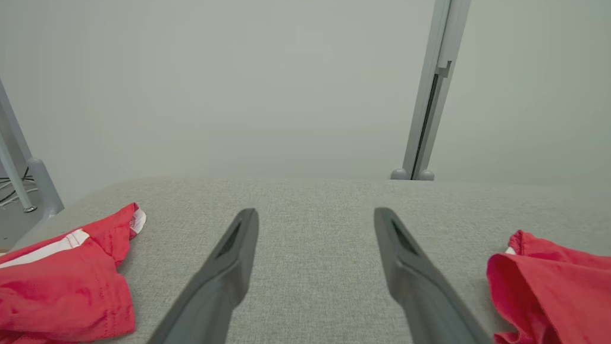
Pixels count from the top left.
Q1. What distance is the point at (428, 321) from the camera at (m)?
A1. 0.062m

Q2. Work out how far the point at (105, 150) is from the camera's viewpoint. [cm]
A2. 77.6cm

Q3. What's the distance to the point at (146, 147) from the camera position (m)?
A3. 0.768m

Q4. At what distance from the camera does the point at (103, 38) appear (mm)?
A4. 659mm

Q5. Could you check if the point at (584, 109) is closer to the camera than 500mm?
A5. Nope

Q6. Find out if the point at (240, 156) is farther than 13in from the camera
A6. Yep

